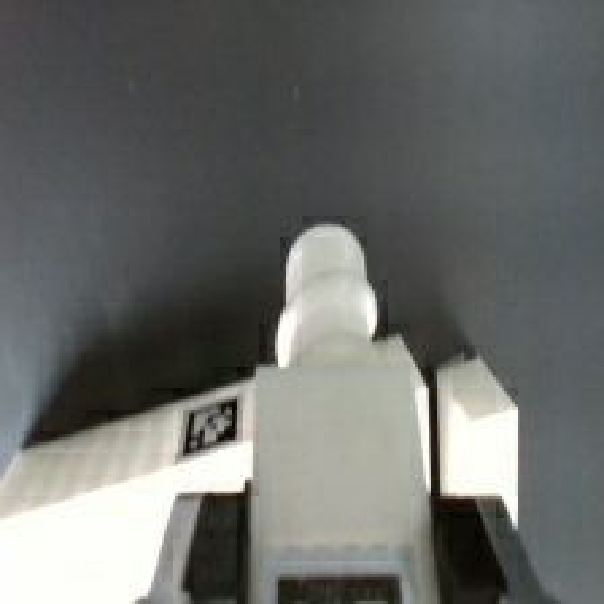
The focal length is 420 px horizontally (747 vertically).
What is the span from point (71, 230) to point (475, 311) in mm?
167

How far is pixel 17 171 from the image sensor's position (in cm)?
15.8

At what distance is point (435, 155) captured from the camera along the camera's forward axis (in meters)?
0.177

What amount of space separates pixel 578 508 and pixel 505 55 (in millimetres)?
131

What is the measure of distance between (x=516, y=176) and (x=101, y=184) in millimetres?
168

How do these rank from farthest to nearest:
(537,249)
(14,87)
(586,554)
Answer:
1. (586,554)
2. (537,249)
3. (14,87)

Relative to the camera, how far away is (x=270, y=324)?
0.179m

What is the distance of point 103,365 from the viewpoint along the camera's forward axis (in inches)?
6.77

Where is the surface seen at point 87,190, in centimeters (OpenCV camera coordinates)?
(-8.3, -2.3, 16.2)

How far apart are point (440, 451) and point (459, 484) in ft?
0.051

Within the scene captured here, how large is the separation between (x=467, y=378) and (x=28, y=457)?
0.183m

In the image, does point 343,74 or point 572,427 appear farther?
point 572,427

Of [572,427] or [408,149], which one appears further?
[572,427]

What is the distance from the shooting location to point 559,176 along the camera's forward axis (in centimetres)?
18.4

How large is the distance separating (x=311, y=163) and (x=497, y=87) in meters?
0.079

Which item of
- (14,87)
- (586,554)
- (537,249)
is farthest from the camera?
(586,554)

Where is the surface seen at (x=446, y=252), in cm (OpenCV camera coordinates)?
(6.0, -1.1, 18.3)

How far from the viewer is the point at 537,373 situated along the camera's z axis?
0.197 meters

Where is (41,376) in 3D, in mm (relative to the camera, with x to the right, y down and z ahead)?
(-105, 18, 169)

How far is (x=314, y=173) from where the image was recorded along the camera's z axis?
0.172 metres

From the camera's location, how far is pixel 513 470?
16.8 centimetres

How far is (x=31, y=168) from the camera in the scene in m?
0.159
